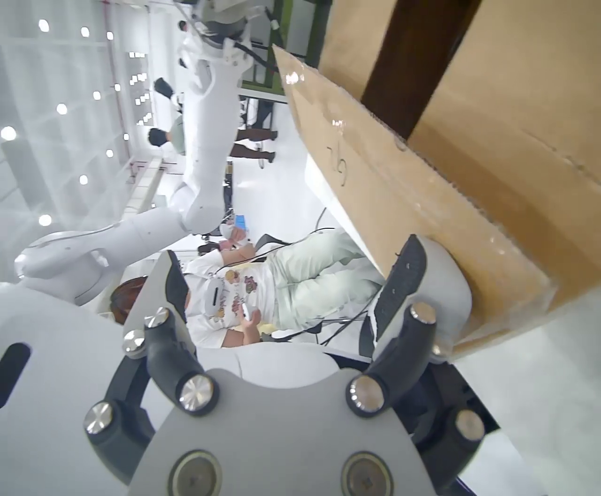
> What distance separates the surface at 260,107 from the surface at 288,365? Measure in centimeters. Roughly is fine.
334
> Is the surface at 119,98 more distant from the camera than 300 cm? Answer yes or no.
yes
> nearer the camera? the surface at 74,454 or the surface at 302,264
surface at 74,454
